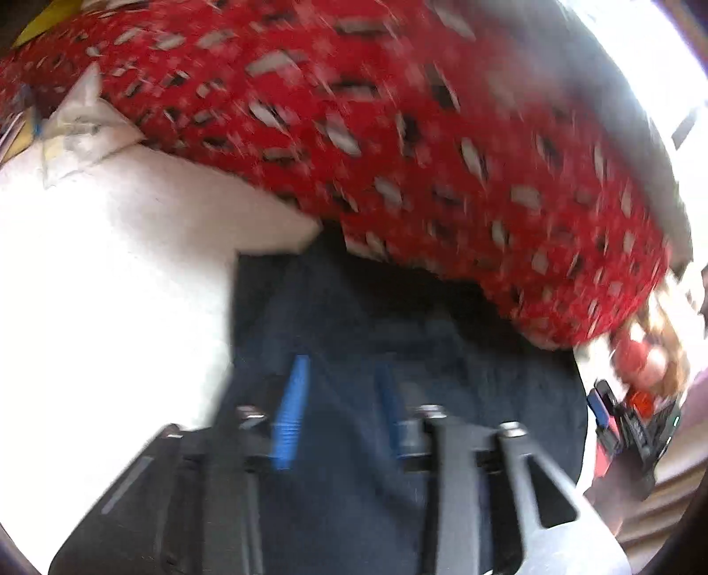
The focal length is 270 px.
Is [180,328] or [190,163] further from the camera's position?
[190,163]

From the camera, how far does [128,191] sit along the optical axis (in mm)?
208

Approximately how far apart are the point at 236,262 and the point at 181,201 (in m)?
0.097

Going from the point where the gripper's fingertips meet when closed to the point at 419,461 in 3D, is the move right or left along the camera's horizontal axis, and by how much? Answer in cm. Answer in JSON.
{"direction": "right", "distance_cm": 2.3}

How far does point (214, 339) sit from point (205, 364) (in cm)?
2.0

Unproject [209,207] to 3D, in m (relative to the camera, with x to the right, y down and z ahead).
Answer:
(-0.133, -0.083, 0.240)

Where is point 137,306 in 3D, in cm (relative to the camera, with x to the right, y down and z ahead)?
(-15.7, 1.2, 16.5)

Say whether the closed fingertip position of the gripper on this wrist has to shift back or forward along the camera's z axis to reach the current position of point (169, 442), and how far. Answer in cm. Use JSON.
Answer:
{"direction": "back", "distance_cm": 6.6}

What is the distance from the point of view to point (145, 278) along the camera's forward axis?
7.03 inches

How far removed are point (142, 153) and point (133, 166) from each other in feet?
0.098

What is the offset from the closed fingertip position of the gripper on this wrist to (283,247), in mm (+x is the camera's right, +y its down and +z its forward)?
(-56, -75, 119)

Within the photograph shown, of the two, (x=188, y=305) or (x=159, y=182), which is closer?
(x=188, y=305)

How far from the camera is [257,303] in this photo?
204mm

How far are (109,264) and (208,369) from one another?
129 millimetres

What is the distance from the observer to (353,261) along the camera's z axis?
0.873 feet

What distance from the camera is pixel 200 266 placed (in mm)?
205

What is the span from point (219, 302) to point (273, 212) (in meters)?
0.118

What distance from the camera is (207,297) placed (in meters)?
0.195

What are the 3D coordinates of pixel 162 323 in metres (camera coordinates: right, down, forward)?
(-0.133, 0.024, 0.169)

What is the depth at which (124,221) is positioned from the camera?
0.626 feet

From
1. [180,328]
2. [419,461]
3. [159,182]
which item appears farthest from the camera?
[159,182]

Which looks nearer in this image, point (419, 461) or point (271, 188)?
point (419, 461)

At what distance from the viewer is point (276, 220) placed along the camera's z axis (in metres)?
0.265

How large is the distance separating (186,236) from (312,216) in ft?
0.437

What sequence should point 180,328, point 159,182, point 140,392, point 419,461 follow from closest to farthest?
1. point 419,461
2. point 140,392
3. point 180,328
4. point 159,182

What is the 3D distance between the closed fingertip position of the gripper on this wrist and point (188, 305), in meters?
0.132

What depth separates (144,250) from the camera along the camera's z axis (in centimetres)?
18.8
